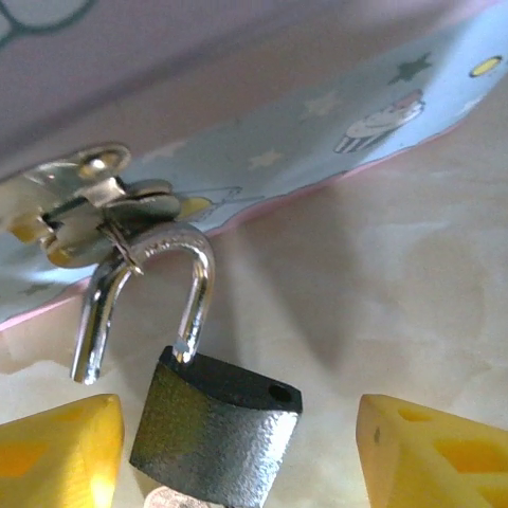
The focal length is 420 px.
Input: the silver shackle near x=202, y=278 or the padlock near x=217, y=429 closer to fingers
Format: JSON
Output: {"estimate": "padlock"}
